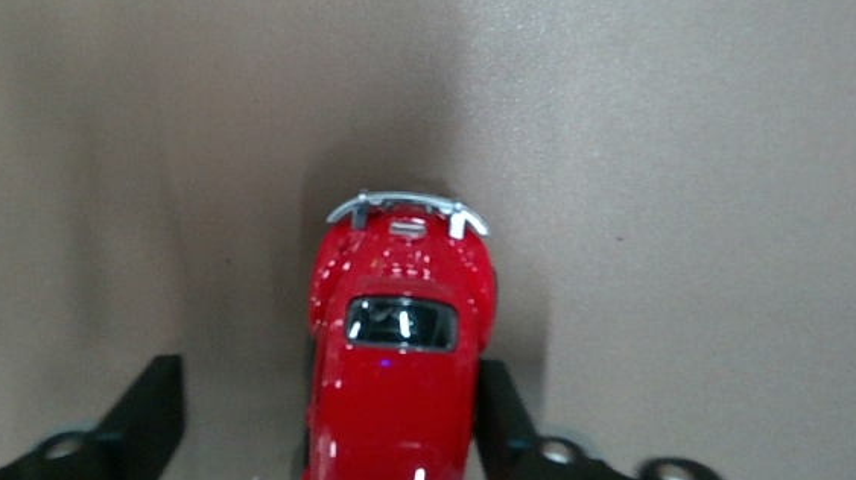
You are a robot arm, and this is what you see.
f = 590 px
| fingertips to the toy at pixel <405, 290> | 5.2 cm |
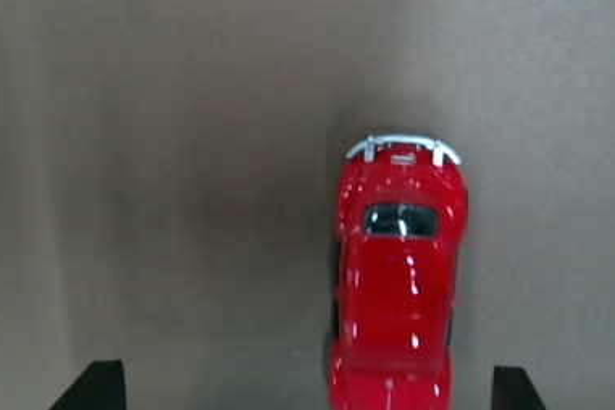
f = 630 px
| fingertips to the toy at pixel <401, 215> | 6.3 cm |
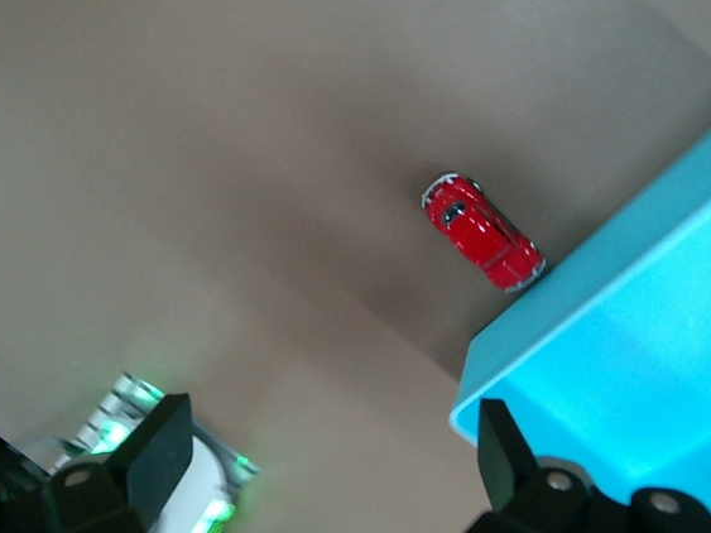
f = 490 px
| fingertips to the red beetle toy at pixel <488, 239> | 25.2 cm |
